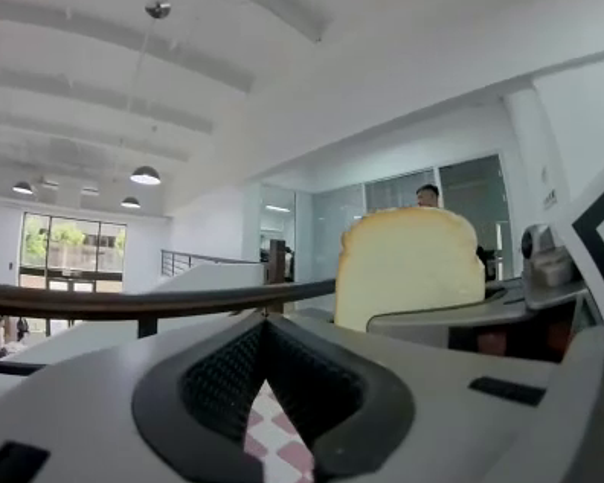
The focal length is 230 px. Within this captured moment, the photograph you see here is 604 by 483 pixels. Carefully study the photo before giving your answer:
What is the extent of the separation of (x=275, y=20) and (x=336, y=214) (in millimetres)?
3090

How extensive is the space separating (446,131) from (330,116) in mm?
1505

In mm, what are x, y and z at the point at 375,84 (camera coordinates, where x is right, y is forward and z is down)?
(656, 1626, -1270)

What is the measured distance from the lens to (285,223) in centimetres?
413.9

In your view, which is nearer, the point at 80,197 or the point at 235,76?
the point at 235,76

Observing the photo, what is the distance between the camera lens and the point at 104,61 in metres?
1.742

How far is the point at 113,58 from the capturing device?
1.750 metres

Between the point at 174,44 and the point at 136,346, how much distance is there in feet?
10.970

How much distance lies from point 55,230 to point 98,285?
1.765 meters

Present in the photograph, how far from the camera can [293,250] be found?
4.162 m

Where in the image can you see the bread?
(409, 261)

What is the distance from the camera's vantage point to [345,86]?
1831mm

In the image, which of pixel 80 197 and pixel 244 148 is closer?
pixel 244 148

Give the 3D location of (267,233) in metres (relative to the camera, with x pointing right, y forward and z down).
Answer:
(-0.584, 3.913, -0.125)

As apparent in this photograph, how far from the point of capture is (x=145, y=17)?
4.593 ft

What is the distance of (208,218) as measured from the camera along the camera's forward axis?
3.988 metres

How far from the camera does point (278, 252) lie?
100.83 inches

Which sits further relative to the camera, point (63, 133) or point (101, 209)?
point (101, 209)
